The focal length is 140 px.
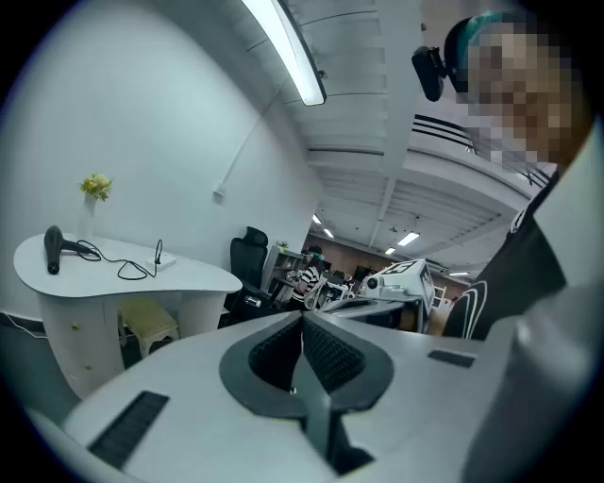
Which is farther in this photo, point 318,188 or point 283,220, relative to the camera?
point 318,188

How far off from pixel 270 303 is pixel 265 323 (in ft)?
5.074

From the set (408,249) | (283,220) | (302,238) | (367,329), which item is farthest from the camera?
(408,249)

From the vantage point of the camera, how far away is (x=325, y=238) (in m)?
4.478

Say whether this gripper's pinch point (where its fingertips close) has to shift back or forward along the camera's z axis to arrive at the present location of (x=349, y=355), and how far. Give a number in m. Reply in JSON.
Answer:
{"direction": "back", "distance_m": 0.052}

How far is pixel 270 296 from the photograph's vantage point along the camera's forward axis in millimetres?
1699

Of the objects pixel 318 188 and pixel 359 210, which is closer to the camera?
pixel 318 188

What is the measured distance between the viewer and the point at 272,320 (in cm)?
9.5

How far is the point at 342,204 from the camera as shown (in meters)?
3.252

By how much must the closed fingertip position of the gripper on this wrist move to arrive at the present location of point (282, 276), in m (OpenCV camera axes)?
(-0.301, 0.497, 2.025)

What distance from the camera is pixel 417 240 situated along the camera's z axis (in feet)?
10.473

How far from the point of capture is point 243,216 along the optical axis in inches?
54.11

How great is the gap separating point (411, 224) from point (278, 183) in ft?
9.811

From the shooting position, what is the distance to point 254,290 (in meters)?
1.000

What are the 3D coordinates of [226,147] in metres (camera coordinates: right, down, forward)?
(-0.632, -0.782, 0.982)

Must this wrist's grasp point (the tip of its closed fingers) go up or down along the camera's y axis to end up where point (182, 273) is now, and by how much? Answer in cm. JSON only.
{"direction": "down", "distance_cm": 12.7}

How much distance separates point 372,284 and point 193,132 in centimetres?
133.1

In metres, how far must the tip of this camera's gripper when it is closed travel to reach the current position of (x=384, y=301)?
0.119

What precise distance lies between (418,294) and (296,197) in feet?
6.857

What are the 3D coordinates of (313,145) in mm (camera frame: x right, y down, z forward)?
(176, -1405, 1864)

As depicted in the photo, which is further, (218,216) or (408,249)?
(408,249)

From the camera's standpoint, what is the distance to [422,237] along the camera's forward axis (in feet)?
9.717

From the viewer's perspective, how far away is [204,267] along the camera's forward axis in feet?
2.954

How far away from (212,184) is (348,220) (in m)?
3.332

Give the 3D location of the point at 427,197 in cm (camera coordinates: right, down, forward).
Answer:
(202.9, -70.7, 182.0)

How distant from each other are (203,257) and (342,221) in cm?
350.4

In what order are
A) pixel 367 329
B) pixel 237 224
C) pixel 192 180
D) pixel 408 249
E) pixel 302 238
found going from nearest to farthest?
1. pixel 367 329
2. pixel 192 180
3. pixel 237 224
4. pixel 302 238
5. pixel 408 249
